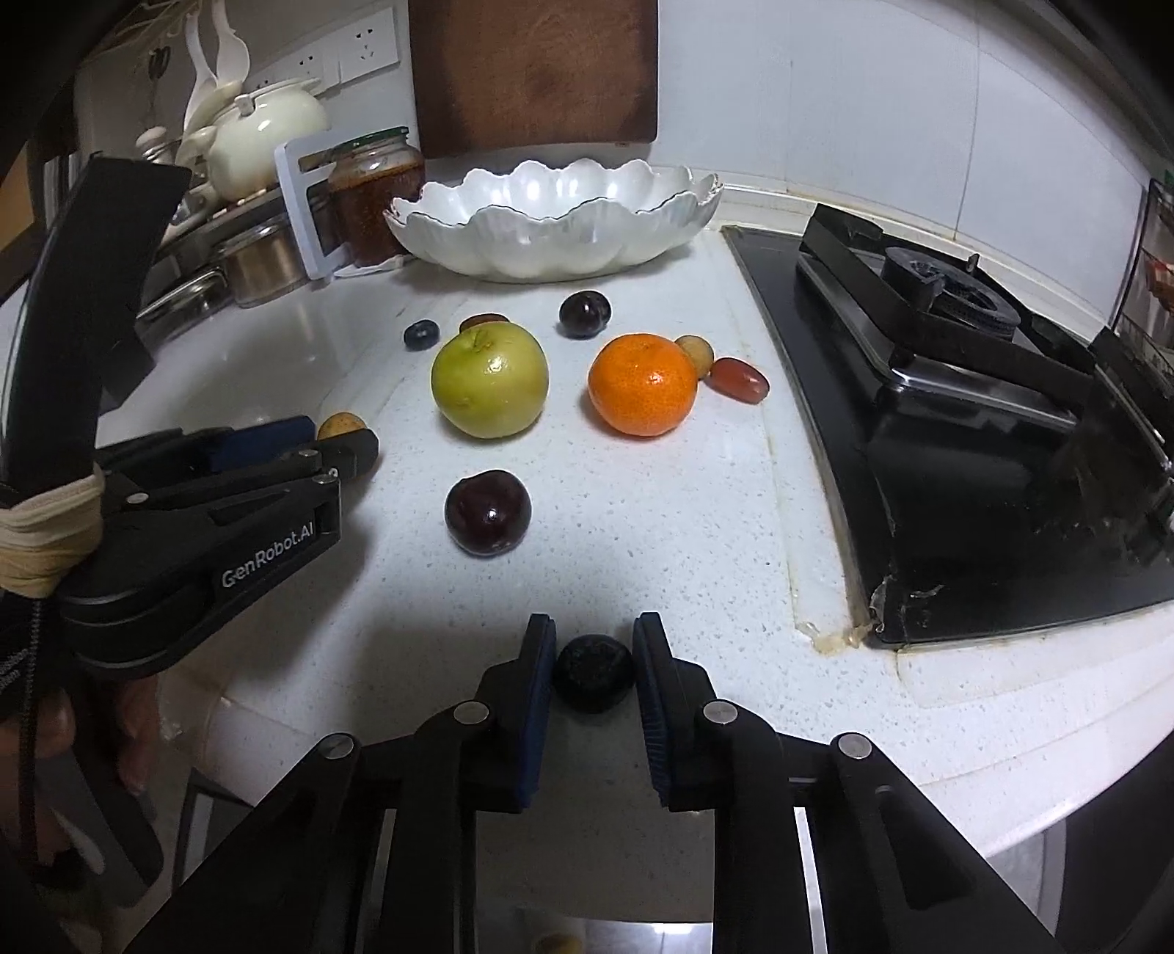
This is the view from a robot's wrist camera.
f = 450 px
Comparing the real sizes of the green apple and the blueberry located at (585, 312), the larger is the green apple.
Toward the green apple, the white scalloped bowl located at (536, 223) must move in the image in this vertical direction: down.
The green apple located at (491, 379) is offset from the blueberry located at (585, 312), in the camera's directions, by 1.3 in left, 2.3 in down and 2.8 in back.
